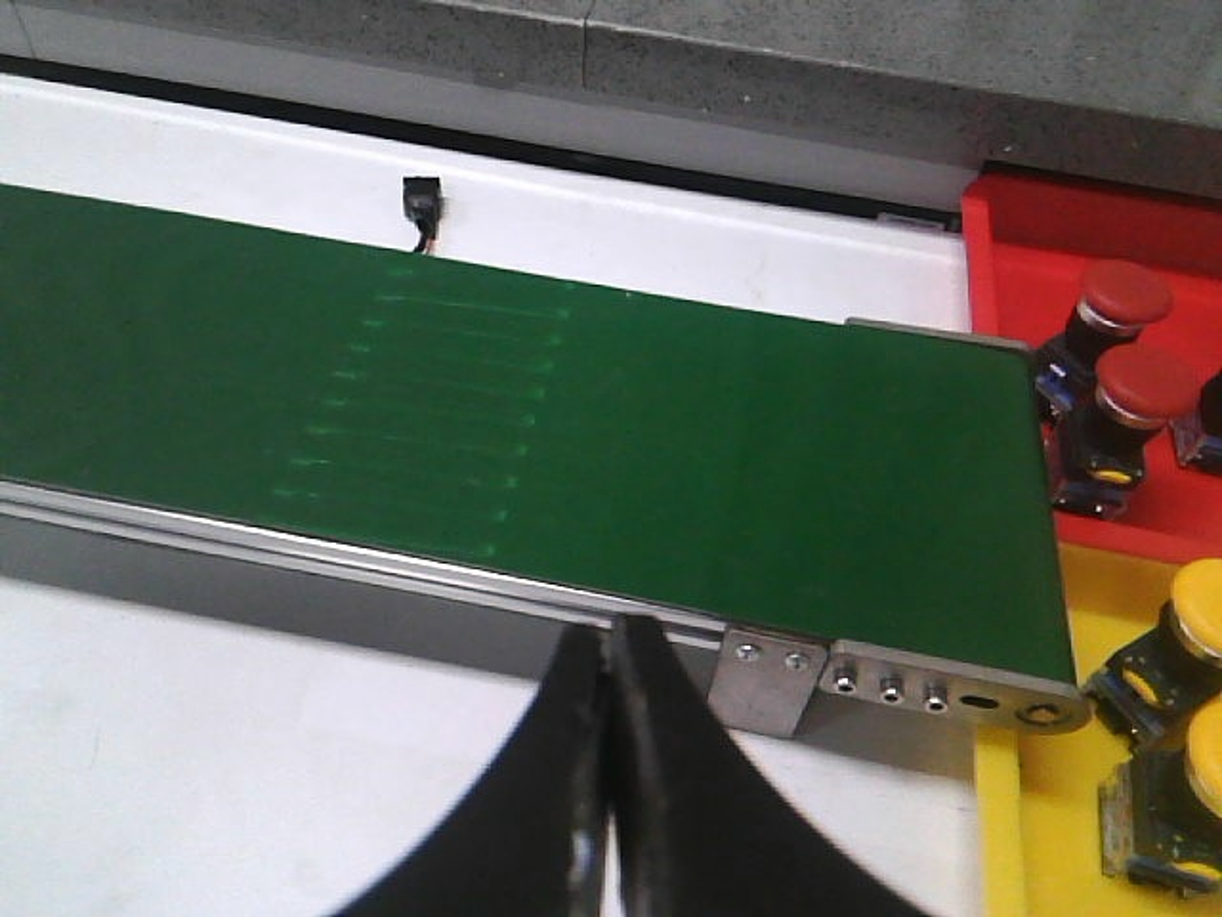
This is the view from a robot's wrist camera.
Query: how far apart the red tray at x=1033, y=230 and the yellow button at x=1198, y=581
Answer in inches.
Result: Roughly 10.9 inches.
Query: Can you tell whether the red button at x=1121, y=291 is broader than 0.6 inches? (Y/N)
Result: Y.
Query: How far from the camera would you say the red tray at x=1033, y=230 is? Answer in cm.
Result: Roughly 53.0 centimeters.
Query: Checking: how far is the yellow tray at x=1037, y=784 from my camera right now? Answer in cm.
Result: It's about 33.9 centimeters away.
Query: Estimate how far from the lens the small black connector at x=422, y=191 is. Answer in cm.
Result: Around 52.6 centimeters.
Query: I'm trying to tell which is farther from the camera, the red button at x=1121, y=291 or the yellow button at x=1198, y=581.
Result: That's the red button.
